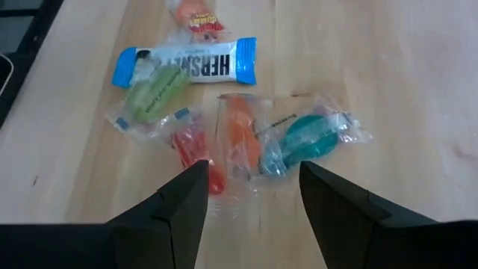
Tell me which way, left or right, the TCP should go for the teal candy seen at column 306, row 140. I'm going with right.
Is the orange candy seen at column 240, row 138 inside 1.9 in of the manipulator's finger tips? Yep.
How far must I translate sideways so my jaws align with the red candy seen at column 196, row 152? It comes to 3.3 cm to the left.
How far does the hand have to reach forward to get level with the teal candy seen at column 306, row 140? Estimated 2.2 cm.
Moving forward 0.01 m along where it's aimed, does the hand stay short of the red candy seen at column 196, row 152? Yep.
